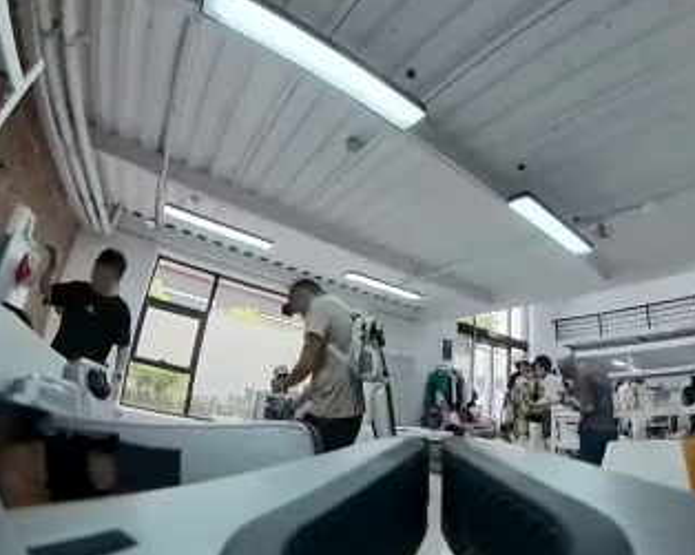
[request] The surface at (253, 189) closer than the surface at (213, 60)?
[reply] No
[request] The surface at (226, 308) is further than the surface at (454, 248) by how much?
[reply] 147 cm
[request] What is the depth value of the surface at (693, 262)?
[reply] 251 cm
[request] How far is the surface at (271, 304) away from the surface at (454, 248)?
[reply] 324 cm
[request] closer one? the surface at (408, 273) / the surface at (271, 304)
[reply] The surface at (408, 273)
